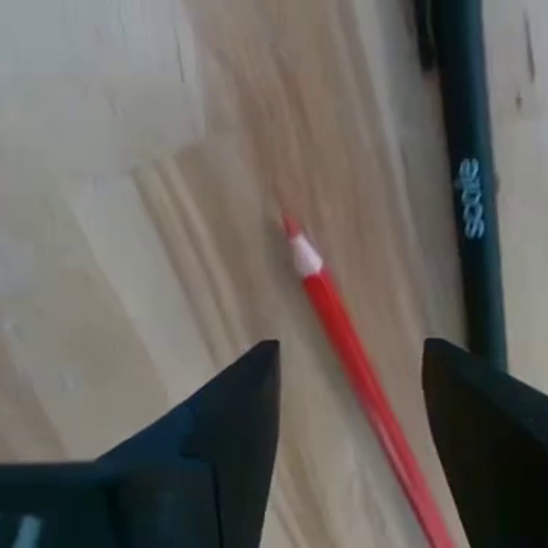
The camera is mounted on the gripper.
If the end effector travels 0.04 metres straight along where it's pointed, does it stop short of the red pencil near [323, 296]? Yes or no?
No

